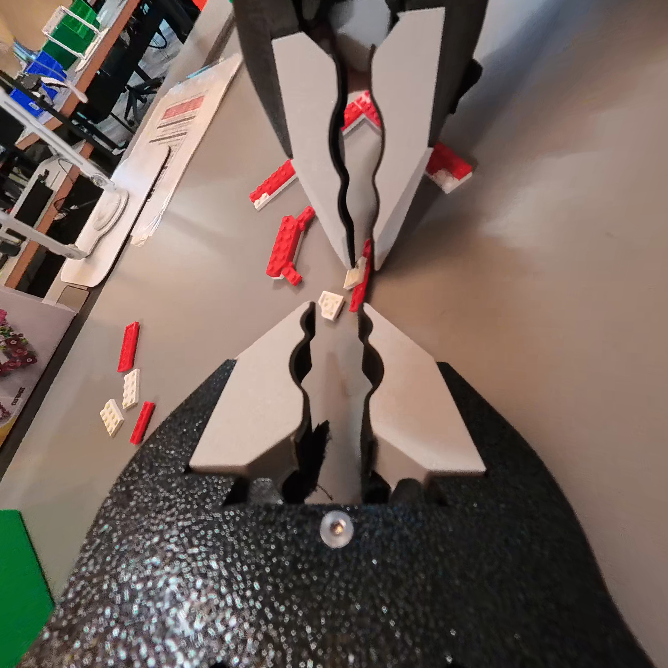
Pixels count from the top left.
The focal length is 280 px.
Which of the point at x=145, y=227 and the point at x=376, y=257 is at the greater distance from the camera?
point at x=145, y=227
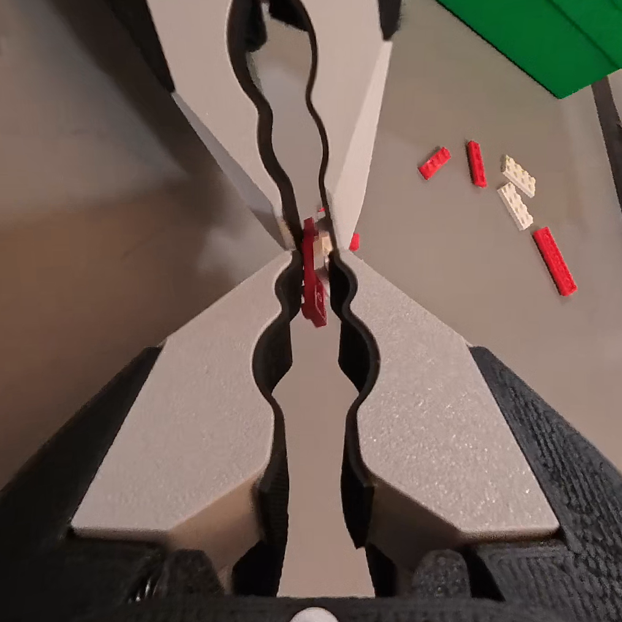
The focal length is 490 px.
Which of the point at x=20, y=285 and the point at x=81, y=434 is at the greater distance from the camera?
point at x=20, y=285
